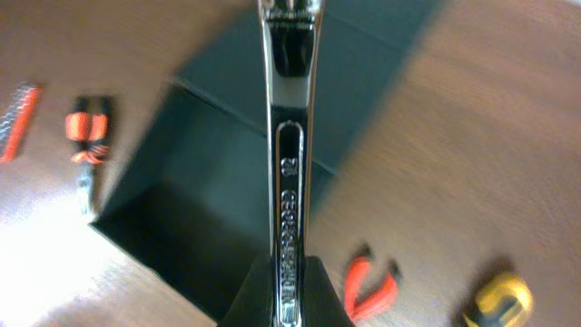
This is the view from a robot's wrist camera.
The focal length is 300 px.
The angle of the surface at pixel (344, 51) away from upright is 63 deg.
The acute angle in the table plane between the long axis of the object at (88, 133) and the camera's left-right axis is 87 deg.
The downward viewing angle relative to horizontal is 79 deg.
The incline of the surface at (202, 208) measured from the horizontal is 1 deg.
